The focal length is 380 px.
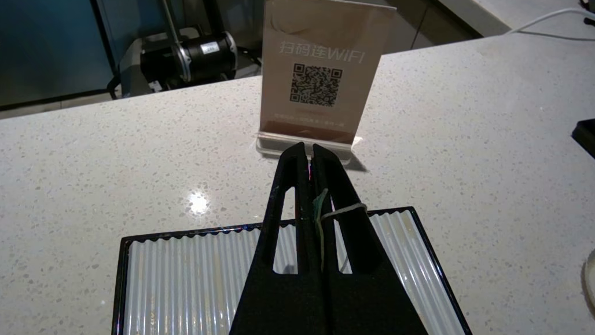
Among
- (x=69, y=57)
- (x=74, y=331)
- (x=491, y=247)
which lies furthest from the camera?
(x=69, y=57)

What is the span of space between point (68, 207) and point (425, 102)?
411 millimetres

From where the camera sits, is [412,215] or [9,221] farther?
[9,221]

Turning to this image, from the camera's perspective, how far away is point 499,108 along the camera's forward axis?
0.484m

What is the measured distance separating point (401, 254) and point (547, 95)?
0.464 meters

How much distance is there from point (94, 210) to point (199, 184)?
0.096m

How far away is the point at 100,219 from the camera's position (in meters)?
0.322

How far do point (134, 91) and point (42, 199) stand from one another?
1119 mm

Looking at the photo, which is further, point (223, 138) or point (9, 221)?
point (223, 138)

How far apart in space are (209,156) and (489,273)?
282 millimetres

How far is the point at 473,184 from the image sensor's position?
1.312 feet

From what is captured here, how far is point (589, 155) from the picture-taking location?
0.448m

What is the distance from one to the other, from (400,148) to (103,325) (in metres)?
0.329

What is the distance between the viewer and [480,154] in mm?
429

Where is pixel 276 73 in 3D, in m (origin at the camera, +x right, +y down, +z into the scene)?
(-0.020, -0.086, 0.349)

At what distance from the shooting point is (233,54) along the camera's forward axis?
1182 mm

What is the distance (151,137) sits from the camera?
1.283 ft

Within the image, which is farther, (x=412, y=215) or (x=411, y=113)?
(x=411, y=113)

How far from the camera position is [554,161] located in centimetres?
43.5

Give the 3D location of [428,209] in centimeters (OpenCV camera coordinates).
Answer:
(12.6, 4.1, 37.2)

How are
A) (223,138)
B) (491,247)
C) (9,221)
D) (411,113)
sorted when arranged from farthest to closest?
(411,113) > (223,138) > (491,247) > (9,221)

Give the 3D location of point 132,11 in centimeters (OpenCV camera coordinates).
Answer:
(-68.7, -65.0, 154.8)

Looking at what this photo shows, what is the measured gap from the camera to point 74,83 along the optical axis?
161.9 centimetres
